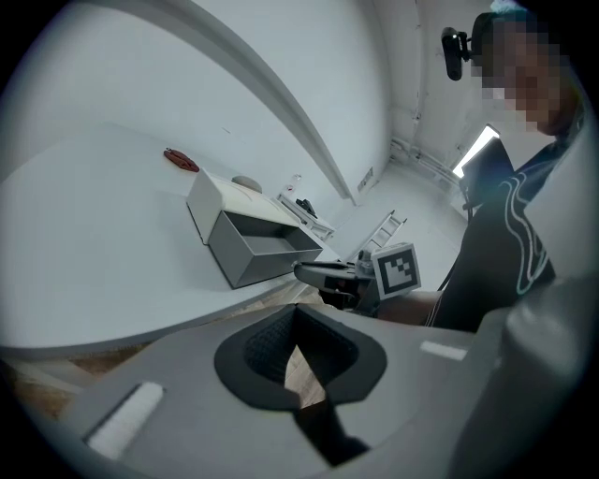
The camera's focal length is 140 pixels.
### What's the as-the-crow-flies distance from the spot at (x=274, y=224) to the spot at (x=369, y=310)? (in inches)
~10.1 in

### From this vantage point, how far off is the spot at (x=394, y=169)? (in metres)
~2.620 m

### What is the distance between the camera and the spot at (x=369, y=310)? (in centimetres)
~17.9 cm

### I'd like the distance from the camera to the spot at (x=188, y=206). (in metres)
~0.251 m

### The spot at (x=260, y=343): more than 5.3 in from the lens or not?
no

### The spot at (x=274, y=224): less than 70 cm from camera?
yes

